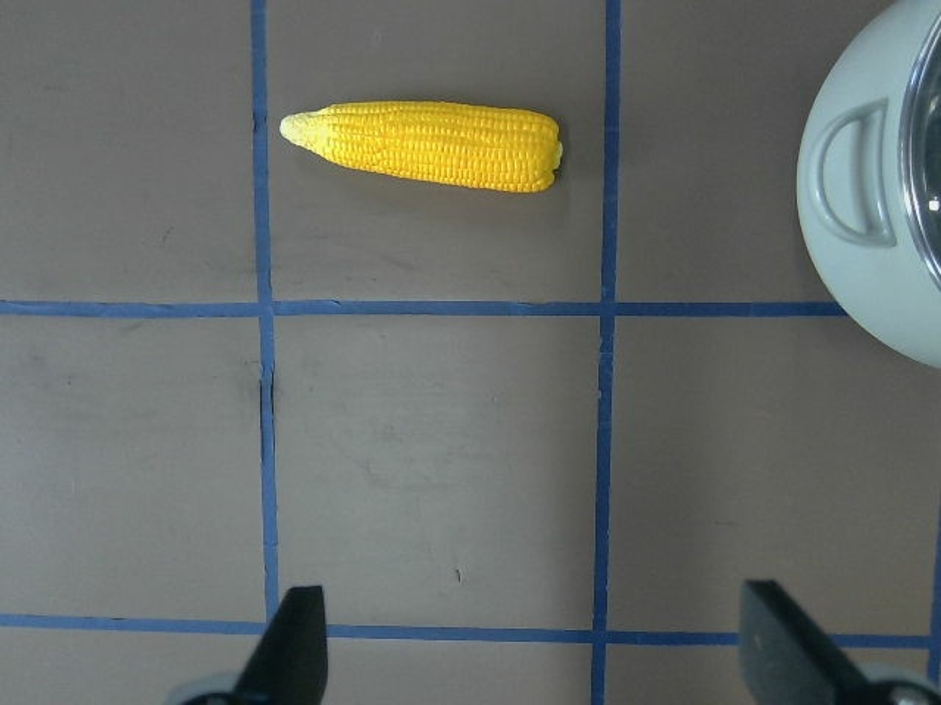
Compared with the corn, the jaws are further to the right in the image.
Horizontally in the image, the pot handle is, relative to the corn, to the right.
